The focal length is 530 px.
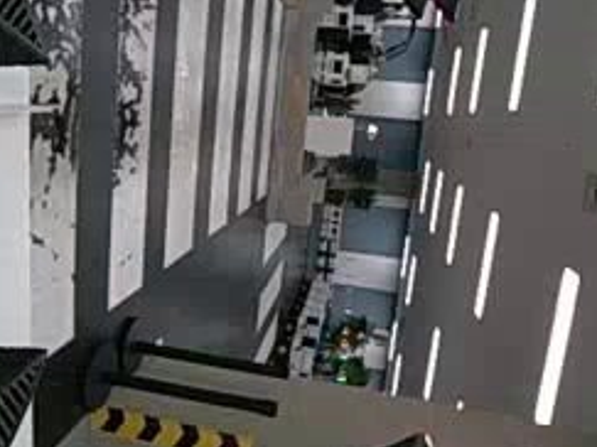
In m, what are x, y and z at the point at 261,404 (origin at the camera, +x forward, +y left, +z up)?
(2.387, 0.170, -0.802)

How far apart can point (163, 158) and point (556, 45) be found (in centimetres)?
387.3

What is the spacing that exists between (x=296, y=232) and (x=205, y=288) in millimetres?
6155

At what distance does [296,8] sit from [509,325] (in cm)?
420.9

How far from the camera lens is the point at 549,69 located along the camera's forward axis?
5.121 metres

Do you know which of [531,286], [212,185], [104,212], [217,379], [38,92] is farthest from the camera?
[531,286]

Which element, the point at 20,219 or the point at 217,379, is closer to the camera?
the point at 20,219

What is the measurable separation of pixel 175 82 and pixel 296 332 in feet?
24.169

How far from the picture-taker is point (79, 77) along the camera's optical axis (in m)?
2.019

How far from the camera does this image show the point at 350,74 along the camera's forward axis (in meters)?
9.366

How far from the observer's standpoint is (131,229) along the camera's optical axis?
2.701 meters

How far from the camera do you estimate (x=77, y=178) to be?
82.47 inches

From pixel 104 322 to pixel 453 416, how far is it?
75.14 inches

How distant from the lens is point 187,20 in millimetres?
3105

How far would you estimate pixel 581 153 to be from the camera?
13.669 feet

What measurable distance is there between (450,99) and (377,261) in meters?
6.227

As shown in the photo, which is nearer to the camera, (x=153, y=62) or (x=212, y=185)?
(x=153, y=62)

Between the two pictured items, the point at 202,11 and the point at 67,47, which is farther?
the point at 202,11

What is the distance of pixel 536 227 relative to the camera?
16.211 ft

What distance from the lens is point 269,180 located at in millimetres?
6673

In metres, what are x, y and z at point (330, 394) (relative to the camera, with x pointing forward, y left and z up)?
(3.079, -0.170, -0.964)

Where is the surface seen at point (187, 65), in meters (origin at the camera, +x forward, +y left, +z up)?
(3.206, 0.686, 0.981)

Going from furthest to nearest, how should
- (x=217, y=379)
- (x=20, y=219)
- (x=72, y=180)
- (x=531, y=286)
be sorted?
(x=531, y=286)
(x=217, y=379)
(x=72, y=180)
(x=20, y=219)
